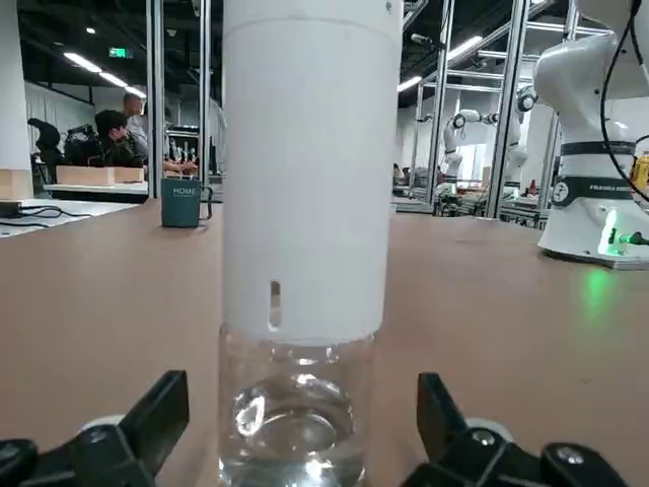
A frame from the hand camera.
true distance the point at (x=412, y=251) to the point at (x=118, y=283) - 482 millimeters
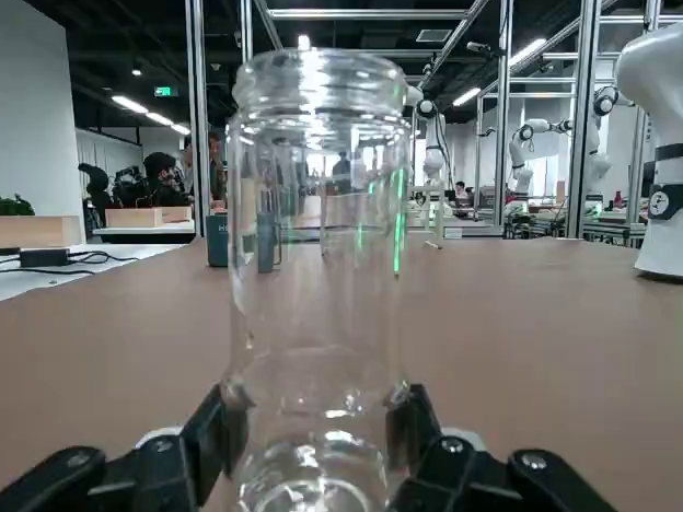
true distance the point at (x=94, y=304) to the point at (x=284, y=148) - 530 millimeters
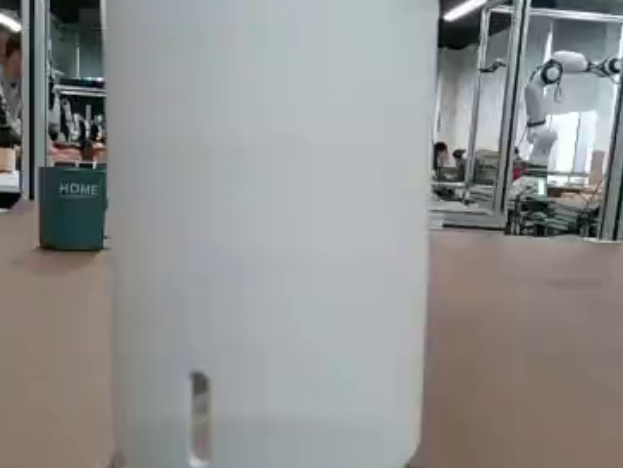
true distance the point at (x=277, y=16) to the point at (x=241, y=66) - 8 millimeters
